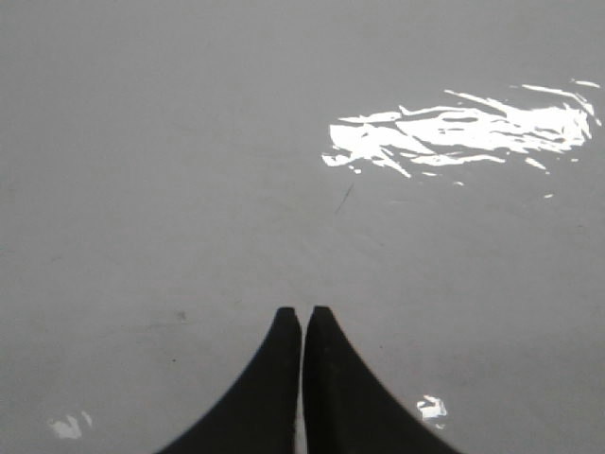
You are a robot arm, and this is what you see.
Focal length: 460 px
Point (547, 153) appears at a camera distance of 21.6 centimetres.
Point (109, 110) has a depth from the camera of 23.5 centimetres.
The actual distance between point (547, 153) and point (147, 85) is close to 19.7 centimetres.
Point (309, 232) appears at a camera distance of 20.7 centimetres.
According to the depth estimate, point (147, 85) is 24.1 centimetres from the camera.
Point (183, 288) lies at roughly 19.9 centimetres from the camera.
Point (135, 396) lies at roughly 18.4 centimetres from the camera.
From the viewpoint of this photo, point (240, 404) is 7.3 centimetres away.
